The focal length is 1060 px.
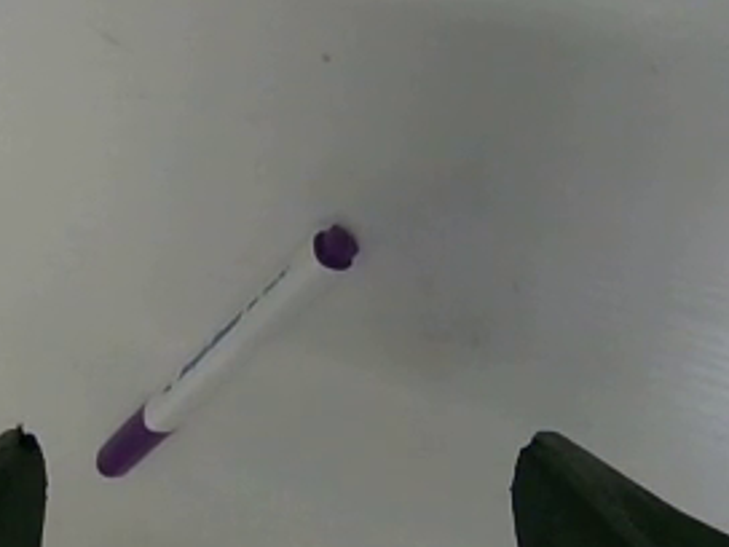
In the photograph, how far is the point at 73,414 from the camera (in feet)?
1.130

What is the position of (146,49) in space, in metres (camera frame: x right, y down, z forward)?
(-0.060, -0.061, 0.288)

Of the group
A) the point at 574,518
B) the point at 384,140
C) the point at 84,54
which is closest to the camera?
the point at 574,518

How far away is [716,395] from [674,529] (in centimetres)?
17.4

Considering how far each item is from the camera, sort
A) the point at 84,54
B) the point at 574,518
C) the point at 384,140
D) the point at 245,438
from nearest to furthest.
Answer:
the point at 574,518, the point at 384,140, the point at 84,54, the point at 245,438

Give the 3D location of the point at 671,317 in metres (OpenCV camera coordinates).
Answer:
(0.076, 0.011, 0.266)

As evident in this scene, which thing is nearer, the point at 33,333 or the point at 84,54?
the point at 84,54

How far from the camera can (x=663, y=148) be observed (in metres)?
0.253

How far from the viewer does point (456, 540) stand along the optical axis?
0.311 metres

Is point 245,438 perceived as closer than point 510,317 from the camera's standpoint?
No

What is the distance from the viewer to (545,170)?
0.864 feet

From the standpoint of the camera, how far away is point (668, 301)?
0.870 ft

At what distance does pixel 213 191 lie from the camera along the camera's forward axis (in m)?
0.297

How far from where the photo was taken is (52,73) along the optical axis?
0.301 metres

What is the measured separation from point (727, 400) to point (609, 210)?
5.7 centimetres

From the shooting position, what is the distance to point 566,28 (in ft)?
0.820

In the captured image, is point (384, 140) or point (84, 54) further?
point (84, 54)

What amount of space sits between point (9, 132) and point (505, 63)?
5.98 inches

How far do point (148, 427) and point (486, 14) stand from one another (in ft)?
0.542

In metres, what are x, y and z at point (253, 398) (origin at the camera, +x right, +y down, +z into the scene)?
(-0.034, 0.038, 0.318)

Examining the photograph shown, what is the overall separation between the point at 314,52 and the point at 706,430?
0.456ft

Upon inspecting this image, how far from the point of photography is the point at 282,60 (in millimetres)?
276

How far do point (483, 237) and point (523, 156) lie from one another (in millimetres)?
24
